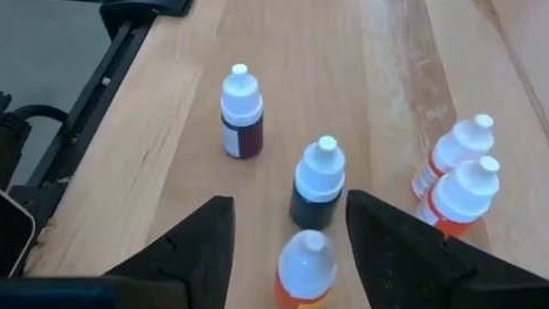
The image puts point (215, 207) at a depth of 0.092m.
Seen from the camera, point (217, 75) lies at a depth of 0.206m.
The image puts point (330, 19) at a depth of 0.242m.
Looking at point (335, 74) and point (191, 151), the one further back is point (335, 74).
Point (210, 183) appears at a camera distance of 0.164m.
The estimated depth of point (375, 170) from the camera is 0.172m.
